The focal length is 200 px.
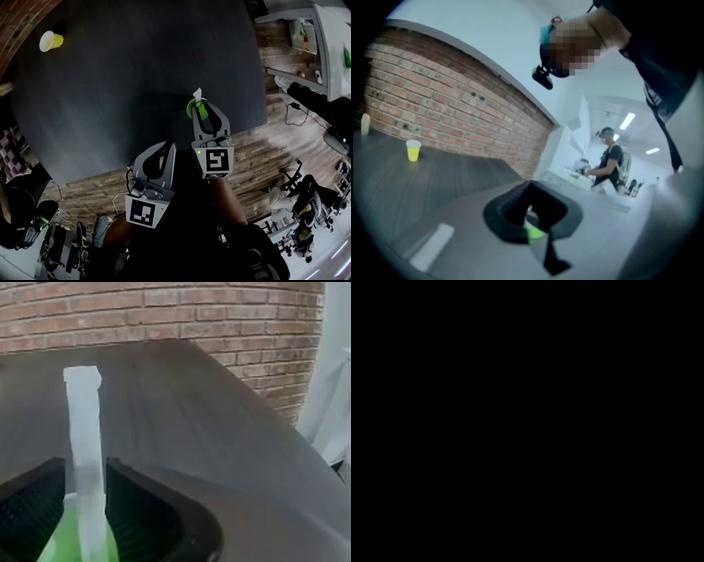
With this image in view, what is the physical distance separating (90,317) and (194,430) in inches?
19.31

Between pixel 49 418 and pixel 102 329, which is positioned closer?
pixel 49 418

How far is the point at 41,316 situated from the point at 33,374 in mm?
247

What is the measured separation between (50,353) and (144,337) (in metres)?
0.326

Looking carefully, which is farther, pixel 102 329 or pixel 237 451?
pixel 102 329

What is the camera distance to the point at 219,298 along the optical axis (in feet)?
2.069

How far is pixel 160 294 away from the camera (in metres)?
0.560

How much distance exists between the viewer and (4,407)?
0.922 feet

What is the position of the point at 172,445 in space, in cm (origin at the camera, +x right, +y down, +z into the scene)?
(-0.4, 3.0, 28.3)

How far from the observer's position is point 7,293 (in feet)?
1.242

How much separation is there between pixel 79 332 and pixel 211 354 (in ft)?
1.588

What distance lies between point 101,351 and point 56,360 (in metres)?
0.141

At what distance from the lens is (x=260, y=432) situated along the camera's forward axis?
31.8cm

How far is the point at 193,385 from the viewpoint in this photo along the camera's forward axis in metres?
0.415

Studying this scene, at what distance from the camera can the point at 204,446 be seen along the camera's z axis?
28.8 cm

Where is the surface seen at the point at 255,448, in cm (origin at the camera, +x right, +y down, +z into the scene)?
(10.7, 3.8, 29.2)

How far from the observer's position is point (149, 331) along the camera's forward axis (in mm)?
620

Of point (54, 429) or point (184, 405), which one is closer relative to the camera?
point (54, 429)

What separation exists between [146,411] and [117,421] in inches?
2.10

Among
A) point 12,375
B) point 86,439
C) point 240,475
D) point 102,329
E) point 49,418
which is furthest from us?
point 102,329

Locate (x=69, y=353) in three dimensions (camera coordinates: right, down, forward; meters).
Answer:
(-0.313, -0.204, 0.523)

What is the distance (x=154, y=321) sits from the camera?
23.94 inches

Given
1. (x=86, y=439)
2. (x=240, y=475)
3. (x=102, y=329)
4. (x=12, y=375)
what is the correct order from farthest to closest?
(x=102, y=329) → (x=12, y=375) → (x=240, y=475) → (x=86, y=439)
